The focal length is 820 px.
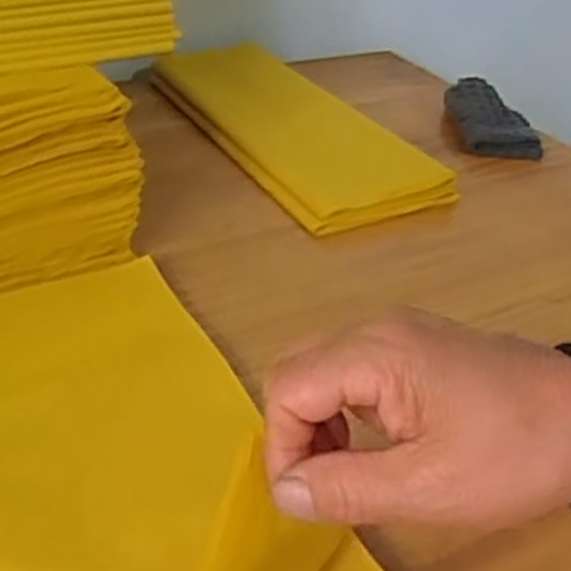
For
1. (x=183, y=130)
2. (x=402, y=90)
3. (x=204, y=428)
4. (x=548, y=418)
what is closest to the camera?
(x=548, y=418)

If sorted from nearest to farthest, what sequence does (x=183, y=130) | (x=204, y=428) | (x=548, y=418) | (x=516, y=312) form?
(x=548, y=418) < (x=204, y=428) < (x=516, y=312) < (x=183, y=130)

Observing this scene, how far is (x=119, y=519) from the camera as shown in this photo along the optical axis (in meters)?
0.348

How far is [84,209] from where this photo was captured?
0.479 metres

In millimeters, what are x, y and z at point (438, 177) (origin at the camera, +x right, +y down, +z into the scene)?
(113, -80, 599)

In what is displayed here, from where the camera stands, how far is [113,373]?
420 millimetres

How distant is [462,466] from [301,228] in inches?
12.55

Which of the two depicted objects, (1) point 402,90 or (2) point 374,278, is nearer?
(2) point 374,278

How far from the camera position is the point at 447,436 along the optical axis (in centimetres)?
26.5

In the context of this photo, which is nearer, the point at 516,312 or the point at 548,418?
the point at 548,418

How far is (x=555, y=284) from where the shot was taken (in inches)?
20.74

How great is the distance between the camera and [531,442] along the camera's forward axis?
260 millimetres

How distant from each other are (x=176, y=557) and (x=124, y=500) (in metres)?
0.037

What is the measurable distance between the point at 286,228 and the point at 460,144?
0.206m

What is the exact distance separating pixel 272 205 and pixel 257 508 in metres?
0.314

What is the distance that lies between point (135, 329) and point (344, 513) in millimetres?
204

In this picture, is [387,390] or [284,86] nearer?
[387,390]

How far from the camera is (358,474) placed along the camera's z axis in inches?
10.86

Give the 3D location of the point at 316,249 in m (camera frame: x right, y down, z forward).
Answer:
(0.020, -0.025, 0.547)

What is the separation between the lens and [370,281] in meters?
0.521

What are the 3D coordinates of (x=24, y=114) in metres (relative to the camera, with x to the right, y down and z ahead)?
(-0.138, -0.090, 0.427)

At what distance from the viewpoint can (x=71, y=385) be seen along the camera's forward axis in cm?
41.1

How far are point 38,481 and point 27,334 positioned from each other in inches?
4.03
